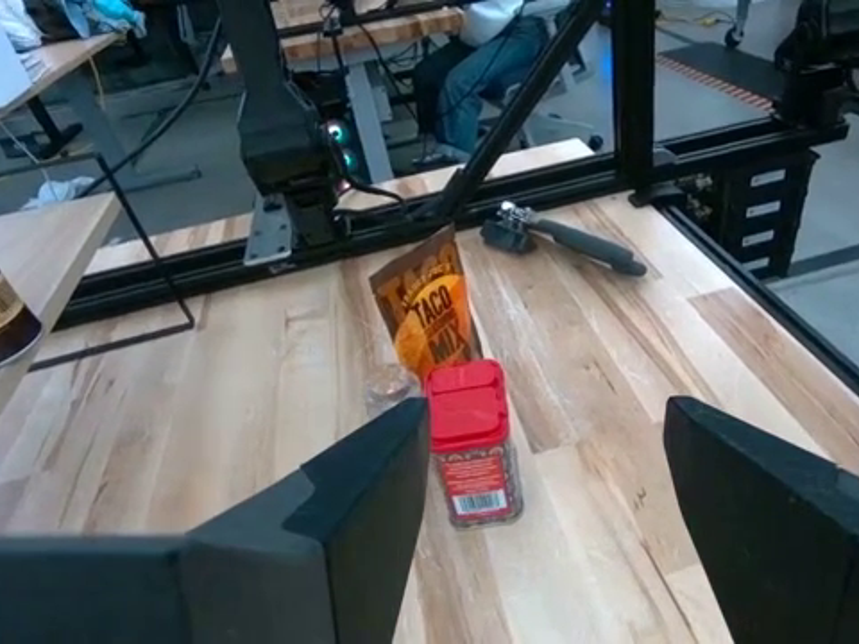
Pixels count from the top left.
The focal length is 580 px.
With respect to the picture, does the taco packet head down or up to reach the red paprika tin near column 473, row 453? down
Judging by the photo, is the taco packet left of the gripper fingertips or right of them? left
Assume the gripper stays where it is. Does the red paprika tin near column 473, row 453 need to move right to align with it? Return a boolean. true
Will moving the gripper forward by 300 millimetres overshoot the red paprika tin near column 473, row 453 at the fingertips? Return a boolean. true
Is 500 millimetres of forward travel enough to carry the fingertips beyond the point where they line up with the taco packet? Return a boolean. true
